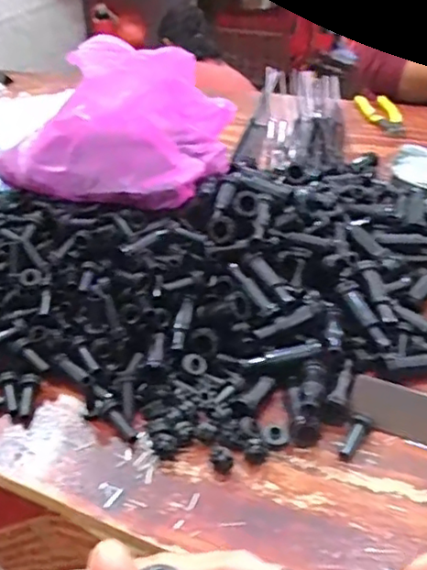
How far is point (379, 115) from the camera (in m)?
0.961
